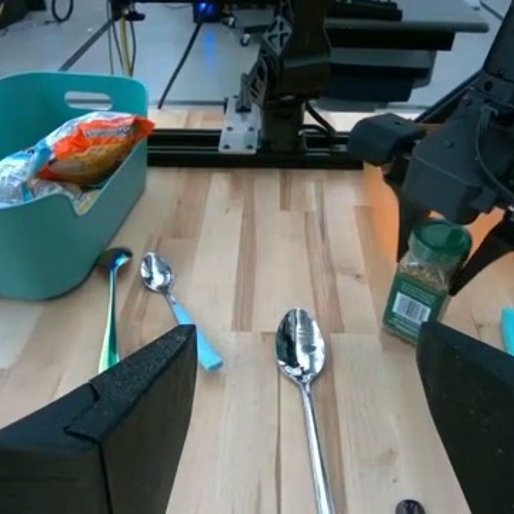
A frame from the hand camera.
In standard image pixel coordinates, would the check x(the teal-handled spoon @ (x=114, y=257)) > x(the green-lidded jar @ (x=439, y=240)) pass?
no
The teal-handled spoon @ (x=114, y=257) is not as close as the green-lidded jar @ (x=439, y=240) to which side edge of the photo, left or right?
right
